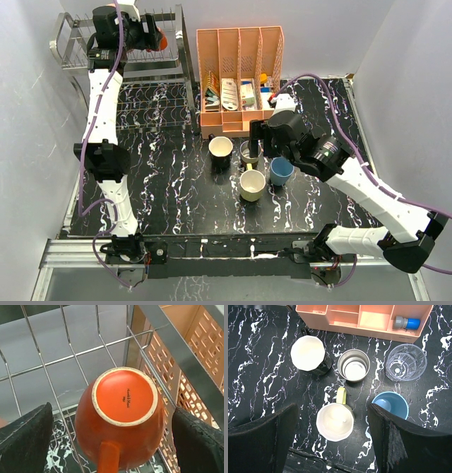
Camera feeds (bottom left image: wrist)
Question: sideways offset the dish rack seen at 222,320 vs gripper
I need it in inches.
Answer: 2.9 inches right.

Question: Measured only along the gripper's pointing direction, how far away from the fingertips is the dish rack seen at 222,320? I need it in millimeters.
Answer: 56 millimeters.

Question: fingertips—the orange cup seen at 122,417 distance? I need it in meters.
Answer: 0.010 meters.

